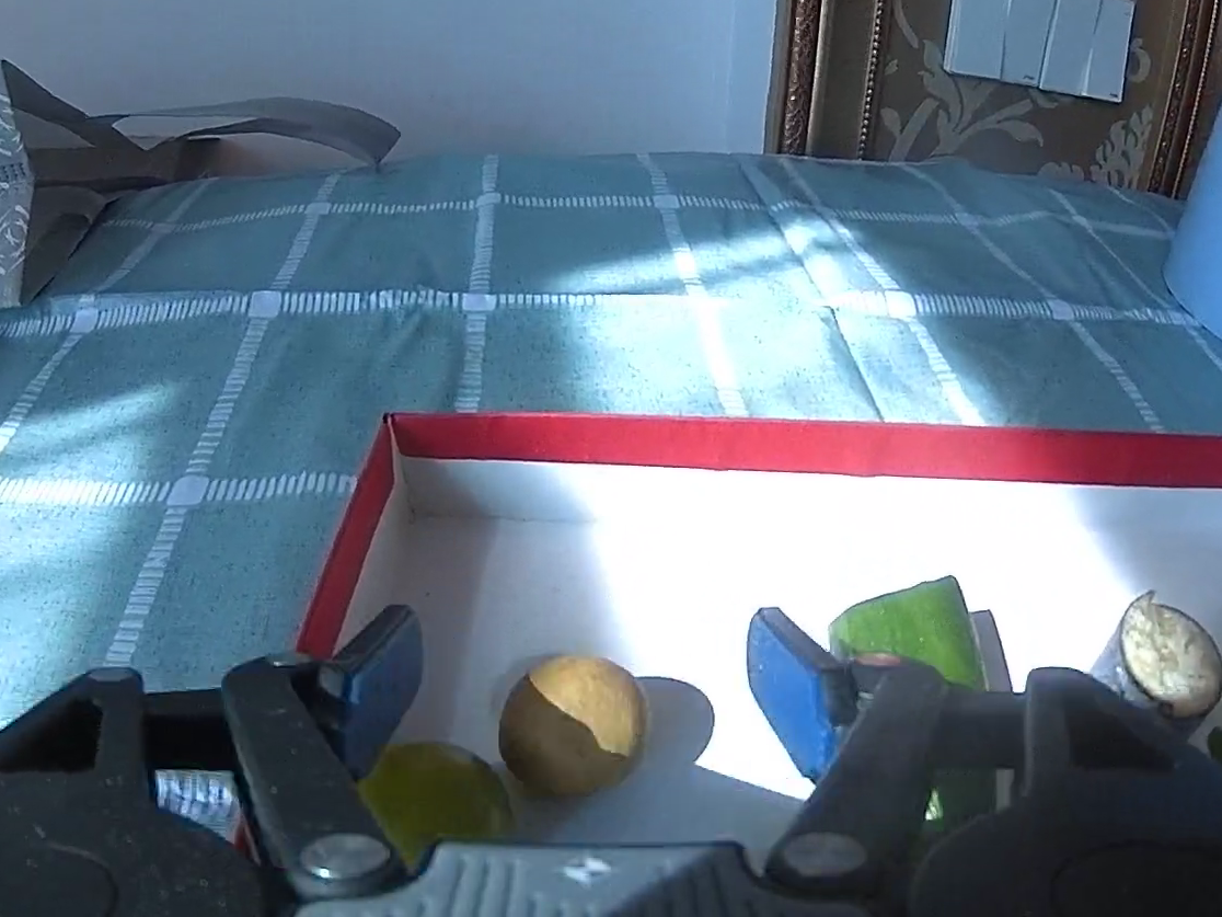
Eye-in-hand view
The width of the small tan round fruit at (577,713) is three centimetres.
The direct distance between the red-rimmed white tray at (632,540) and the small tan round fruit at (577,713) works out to seven centimetres.
